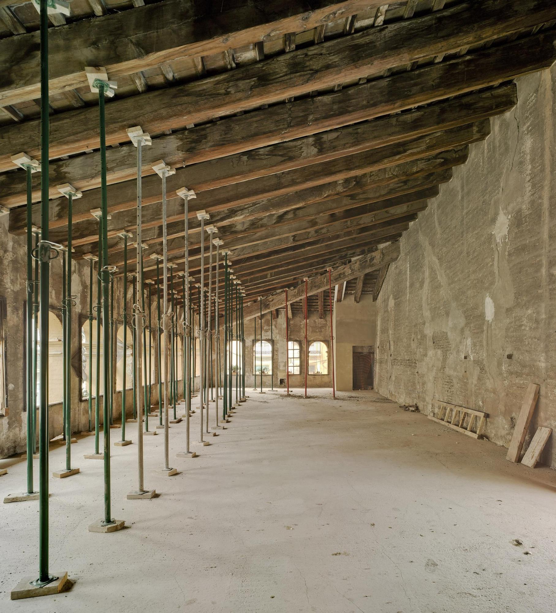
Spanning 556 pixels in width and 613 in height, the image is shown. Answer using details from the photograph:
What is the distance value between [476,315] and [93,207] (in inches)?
225

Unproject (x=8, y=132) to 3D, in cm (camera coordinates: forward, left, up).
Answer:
(393, 233, 150)

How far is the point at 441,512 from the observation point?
3551 mm

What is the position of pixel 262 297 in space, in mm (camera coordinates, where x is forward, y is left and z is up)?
(17391, 598, 346)

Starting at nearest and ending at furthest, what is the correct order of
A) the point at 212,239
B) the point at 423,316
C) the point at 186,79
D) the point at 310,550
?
the point at 310,550, the point at 186,79, the point at 212,239, the point at 423,316

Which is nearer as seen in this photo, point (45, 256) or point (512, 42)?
point (45, 256)

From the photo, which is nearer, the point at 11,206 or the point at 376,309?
the point at 11,206

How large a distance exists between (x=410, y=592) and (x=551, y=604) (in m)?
0.67

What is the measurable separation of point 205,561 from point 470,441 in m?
5.06

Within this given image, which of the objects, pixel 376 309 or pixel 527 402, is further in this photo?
pixel 376 309

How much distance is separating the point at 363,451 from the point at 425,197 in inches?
222

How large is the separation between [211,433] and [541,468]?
4550 millimetres

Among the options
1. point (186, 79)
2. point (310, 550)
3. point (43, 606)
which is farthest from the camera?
point (186, 79)

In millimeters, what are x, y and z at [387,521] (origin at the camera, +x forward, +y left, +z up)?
(3346, -805, -1584)

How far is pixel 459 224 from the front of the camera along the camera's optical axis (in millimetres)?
7898

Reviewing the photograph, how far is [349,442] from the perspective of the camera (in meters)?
6.53

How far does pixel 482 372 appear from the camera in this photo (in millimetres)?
6816

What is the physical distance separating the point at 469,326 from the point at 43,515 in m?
6.70

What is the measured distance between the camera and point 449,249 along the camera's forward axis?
8.39 meters

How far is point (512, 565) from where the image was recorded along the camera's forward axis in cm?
265

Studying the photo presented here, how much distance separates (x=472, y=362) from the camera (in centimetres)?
721

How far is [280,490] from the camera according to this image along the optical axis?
4133 mm

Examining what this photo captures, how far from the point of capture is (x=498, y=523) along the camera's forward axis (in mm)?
3330
